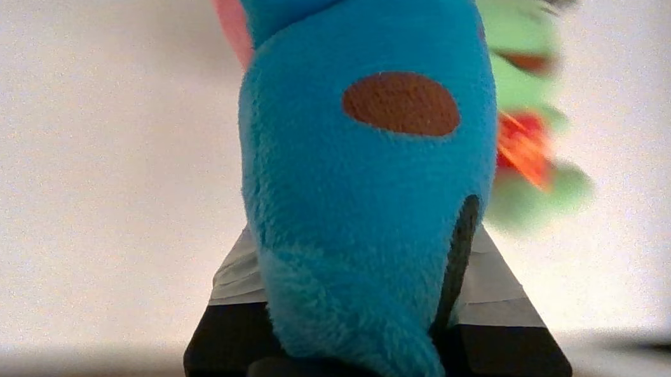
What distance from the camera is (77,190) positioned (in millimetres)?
216

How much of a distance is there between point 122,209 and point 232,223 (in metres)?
0.06

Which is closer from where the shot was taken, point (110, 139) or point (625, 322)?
point (110, 139)

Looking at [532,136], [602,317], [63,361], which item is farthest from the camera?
[602,317]

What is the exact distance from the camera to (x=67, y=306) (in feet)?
0.68

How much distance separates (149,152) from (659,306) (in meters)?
0.54

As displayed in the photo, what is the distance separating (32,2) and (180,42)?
7.9 cm

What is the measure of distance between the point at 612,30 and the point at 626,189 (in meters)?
0.18

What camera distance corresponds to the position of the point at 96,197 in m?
0.22

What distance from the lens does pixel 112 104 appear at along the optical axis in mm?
229

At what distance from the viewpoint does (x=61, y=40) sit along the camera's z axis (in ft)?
0.72

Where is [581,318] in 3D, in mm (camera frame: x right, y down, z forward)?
(236, 125, 406)

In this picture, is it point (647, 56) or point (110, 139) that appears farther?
point (647, 56)

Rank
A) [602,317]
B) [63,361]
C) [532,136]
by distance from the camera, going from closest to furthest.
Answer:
[63,361] < [532,136] < [602,317]

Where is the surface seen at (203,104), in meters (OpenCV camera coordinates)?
(-0.083, -0.053, 0.255)

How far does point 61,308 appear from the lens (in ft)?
0.68

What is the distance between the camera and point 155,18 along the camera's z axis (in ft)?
0.81

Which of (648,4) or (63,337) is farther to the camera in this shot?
(648,4)

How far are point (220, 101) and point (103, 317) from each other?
0.14 meters

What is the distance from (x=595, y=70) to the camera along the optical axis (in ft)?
1.53

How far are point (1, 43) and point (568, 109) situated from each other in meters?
0.48

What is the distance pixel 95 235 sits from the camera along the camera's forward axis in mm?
218

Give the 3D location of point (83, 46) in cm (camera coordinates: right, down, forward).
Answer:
(-14.2, -8.1, 22.5)
